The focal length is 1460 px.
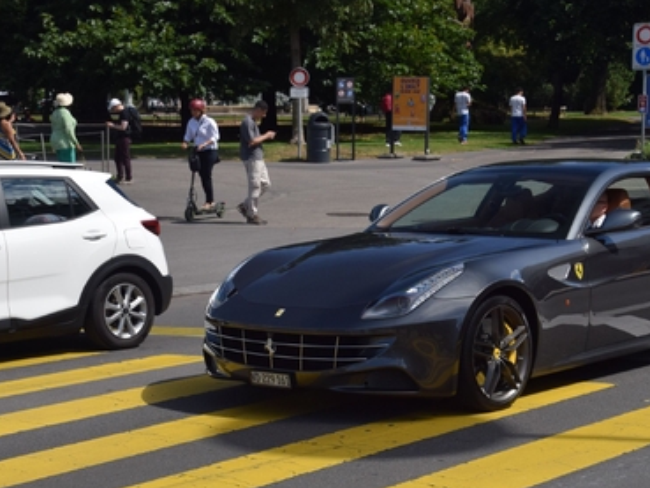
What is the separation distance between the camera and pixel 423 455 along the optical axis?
7.62 meters

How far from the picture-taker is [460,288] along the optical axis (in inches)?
331

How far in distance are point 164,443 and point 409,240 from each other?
225cm

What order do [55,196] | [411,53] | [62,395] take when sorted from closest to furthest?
[62,395] → [55,196] → [411,53]

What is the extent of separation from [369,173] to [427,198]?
23.9 meters

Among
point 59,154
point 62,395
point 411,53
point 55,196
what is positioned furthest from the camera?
point 411,53

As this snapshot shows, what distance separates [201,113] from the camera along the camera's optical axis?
943 inches

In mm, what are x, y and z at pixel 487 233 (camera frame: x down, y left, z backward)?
(-69, -1053, -9511)

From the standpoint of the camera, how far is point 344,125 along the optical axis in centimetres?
5857

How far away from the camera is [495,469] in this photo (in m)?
7.30

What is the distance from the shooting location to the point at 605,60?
5702cm

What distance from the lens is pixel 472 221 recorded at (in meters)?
9.77

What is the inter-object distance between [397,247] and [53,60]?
37.9m

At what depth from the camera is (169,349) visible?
38.8 feet

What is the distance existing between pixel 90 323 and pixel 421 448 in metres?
4.53

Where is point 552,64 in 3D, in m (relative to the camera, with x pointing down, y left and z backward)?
(-7.22, -9.13, -58.91)

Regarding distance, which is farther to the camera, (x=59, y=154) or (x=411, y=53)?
(x=411, y=53)

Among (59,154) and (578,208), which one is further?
(59,154)

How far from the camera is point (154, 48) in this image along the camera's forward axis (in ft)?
147

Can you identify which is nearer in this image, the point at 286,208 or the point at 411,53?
the point at 286,208

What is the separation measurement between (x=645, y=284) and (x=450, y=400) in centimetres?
178

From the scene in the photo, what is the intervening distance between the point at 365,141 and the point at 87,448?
40.4 metres

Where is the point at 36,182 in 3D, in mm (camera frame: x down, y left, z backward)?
(-492, 2304, -11566)
